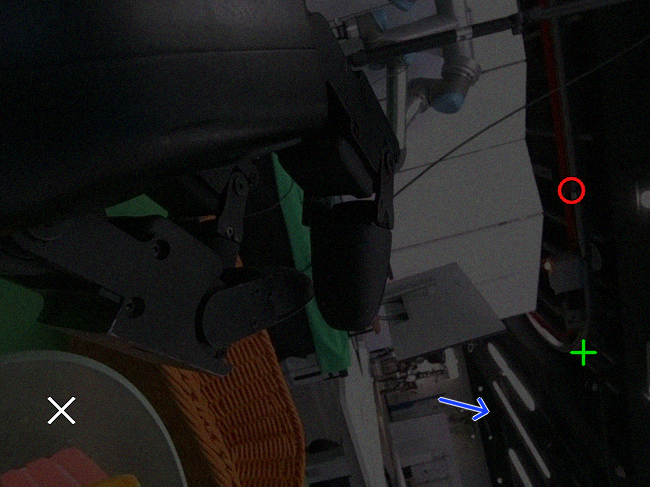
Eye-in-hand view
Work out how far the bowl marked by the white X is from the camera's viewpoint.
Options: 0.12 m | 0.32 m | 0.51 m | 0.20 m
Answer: 0.20 m
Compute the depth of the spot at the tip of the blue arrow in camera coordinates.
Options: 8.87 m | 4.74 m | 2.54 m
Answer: 4.74 m
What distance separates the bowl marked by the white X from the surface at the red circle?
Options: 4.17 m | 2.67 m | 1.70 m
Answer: 4.17 m
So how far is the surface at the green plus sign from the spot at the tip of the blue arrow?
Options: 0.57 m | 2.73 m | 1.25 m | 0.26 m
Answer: 1.25 m
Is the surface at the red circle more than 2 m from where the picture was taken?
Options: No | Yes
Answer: Yes
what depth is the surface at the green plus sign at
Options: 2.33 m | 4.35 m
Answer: 4.35 m
